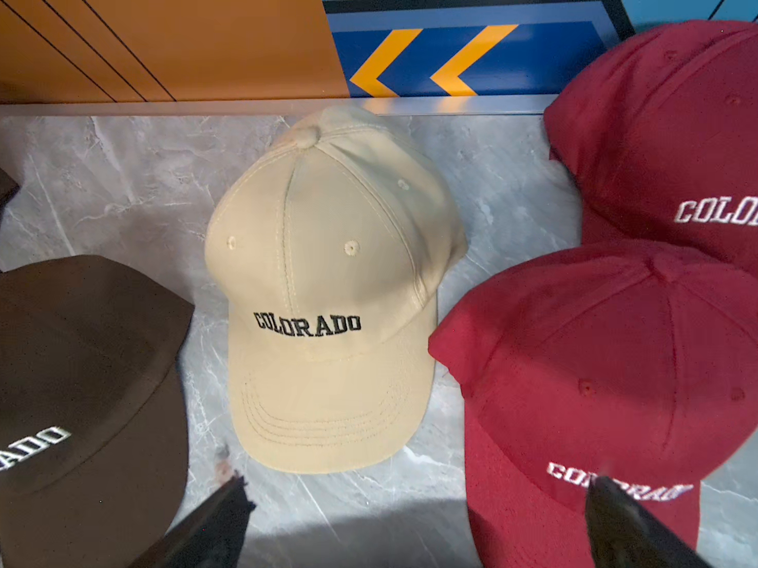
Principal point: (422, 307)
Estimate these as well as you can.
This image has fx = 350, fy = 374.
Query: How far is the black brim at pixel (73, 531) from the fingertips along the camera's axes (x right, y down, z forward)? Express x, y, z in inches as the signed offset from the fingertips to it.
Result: (-9.6, 4.0, 5.9)
